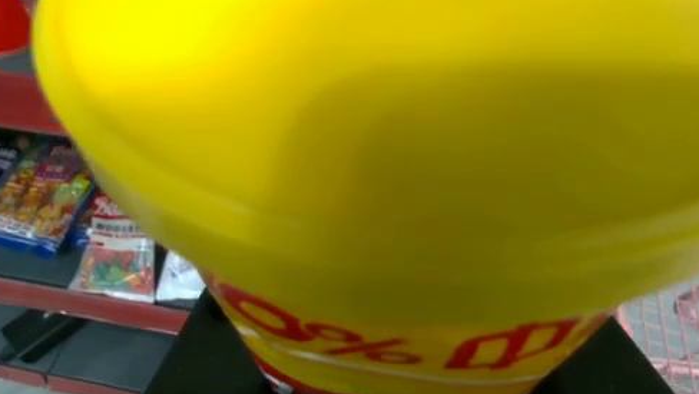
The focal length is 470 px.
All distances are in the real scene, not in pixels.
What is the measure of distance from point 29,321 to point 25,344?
5.0 cm

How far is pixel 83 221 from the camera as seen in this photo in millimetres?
727

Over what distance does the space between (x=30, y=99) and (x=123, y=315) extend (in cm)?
44.4

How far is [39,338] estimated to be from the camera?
99.6cm

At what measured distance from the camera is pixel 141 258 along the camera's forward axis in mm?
681

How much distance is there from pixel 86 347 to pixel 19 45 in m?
0.88

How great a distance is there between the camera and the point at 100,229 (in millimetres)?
698

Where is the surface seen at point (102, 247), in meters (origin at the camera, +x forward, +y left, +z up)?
(0.689, 0.368, -0.075)

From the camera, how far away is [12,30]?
0.32m

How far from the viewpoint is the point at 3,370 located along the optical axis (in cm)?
100.5

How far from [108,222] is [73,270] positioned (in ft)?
0.28

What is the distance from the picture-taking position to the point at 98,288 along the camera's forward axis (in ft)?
2.20

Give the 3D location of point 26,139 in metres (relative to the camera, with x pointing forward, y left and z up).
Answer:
(0.823, 0.576, 0.102)

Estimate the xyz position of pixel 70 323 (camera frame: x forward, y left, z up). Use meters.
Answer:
(1.029, 0.621, -0.281)

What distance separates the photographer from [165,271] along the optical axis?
0.68 metres

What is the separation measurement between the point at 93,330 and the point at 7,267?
40.0 cm

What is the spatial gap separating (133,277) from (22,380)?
0.60m

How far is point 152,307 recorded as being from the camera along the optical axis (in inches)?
26.26
